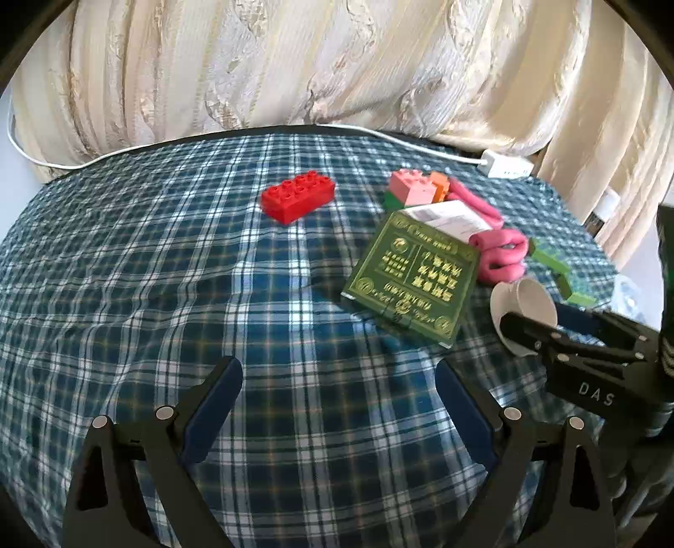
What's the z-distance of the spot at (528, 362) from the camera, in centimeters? 14.9 cm
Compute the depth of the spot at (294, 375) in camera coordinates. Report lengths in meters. 0.129 m
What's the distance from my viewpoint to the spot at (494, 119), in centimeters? 36.1 cm
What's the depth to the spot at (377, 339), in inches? 5.9 in
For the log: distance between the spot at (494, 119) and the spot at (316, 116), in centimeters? 34.6 cm
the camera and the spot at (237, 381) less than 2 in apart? no
